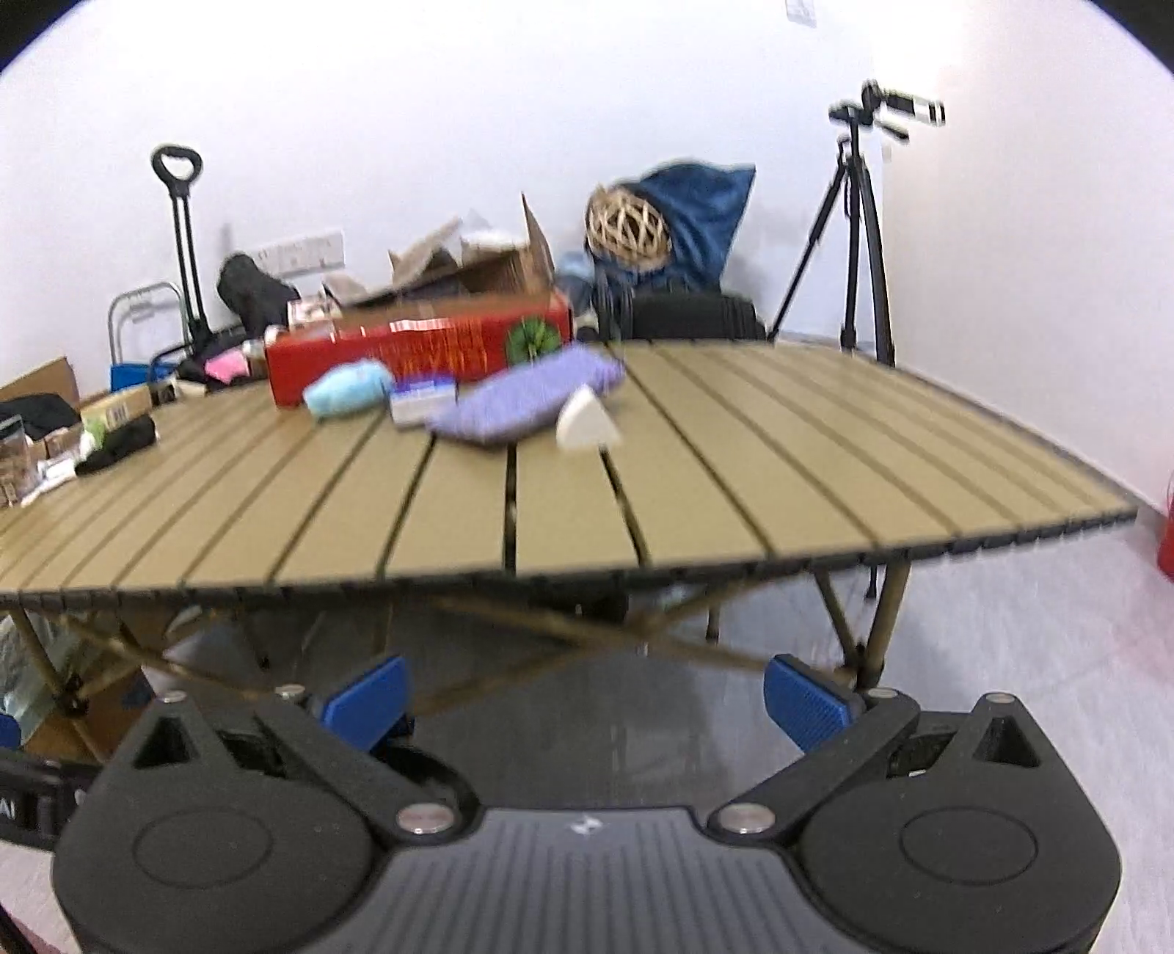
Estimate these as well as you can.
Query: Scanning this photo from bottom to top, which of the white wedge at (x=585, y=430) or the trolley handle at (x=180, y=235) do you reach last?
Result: the trolley handle
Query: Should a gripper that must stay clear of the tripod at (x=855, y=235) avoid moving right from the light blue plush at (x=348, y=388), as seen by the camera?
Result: yes
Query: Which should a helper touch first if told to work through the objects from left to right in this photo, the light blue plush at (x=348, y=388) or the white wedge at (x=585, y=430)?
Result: the light blue plush
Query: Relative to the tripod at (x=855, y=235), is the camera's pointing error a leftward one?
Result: yes
